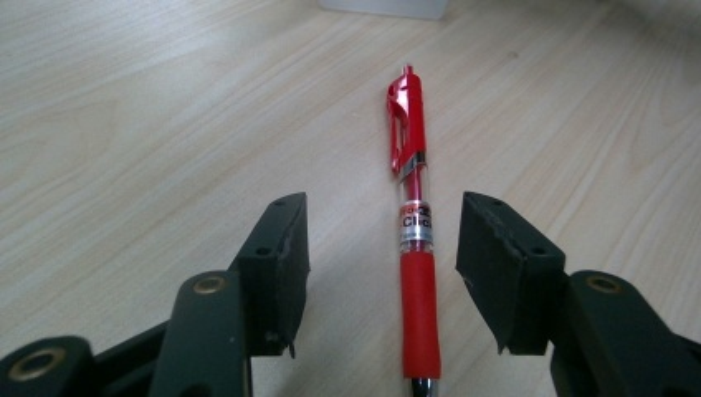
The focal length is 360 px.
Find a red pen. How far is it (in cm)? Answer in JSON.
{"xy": [405, 103], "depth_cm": 15.8}
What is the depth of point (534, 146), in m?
0.167
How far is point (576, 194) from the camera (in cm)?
15.6
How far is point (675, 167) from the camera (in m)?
0.169
